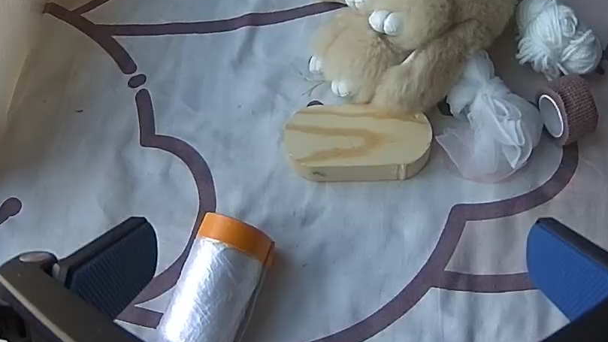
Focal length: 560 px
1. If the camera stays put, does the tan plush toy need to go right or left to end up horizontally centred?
left
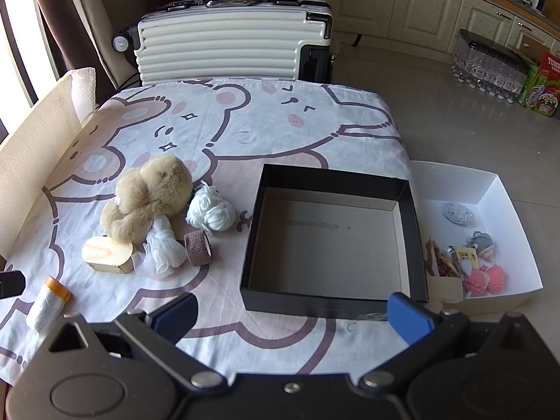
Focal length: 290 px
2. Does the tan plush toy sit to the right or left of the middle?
left
